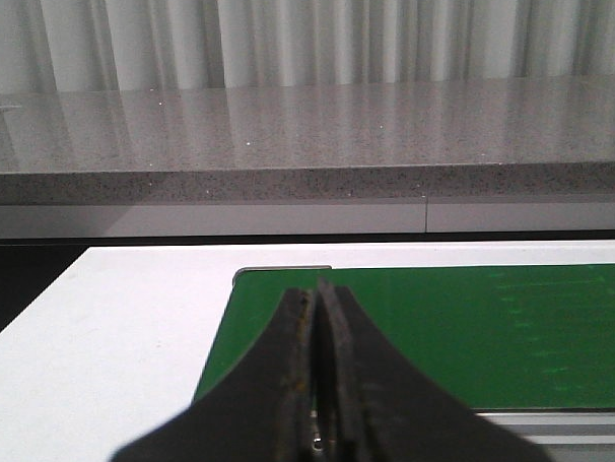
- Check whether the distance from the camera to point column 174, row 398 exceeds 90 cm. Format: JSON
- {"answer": false}
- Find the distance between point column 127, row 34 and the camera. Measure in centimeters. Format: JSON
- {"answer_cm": 104.8}
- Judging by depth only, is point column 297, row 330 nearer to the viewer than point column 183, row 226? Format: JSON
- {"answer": true}
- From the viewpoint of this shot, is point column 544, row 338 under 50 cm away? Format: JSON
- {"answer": true}
